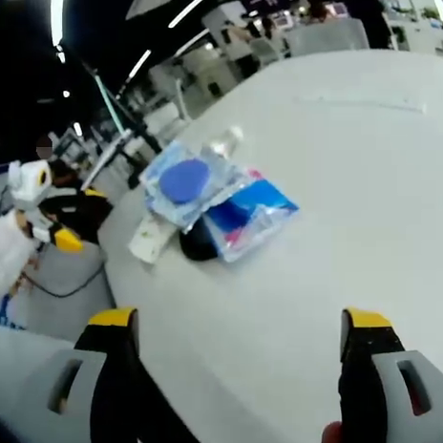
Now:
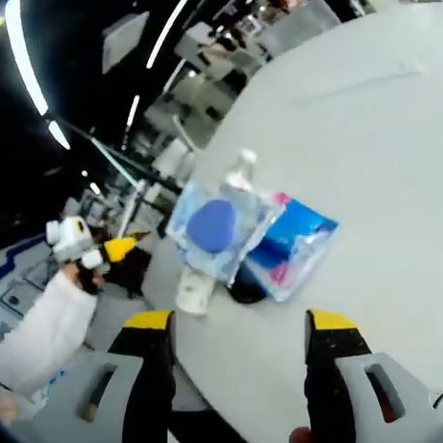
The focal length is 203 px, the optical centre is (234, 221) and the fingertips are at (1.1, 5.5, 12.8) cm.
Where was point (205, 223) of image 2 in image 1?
[178, 177]
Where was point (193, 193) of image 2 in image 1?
[175, 149]
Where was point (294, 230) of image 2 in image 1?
[258, 201]
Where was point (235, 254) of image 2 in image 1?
[198, 206]
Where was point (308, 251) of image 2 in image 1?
[266, 222]
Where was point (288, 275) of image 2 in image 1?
[241, 240]
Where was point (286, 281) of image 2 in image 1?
[238, 244]
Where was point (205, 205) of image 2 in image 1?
[183, 162]
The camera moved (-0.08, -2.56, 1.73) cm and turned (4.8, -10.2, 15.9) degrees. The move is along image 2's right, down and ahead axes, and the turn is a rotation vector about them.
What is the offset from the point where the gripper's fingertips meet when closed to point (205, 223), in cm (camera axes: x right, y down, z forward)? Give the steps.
Match in image 1: (178, 177)
Lens distortion: too large to triangulate
Depth ≈ 27.7 cm
Right of the camera = (x − centre x) × depth ÷ focal length = (205 − 234) × 27.7 ÷ 203 = -4.0 cm
Down from the camera = (y − centre y) × depth ÷ focal length = (223 − 221) × 27.7 ÷ 203 = 0.3 cm
From the fingertips = (right, down, depth) − fingertips = (-4.0, 0.3, 27.7) − (1.1, 5.5, 12.8) = (-5.1, -5.2, 14.9) cm
If I closed now, would that point be between the fingertips? no
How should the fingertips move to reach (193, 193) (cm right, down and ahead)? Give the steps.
Match in image 1: (175, 149)
Lens distortion: too large to triangulate
Depth ≈ 34.5 cm
Right of the camera ≈ -7.2 cm
Down from the camera ≈ -5.0 cm
From the fingertips = (right, down, depth) − fingertips = (-7.2, -5.0, 34.5) − (1.1, 5.5, 12.8) = (-8.3, -10.5, 21.7) cm
If I closed now, would that point be between the fingertips? no
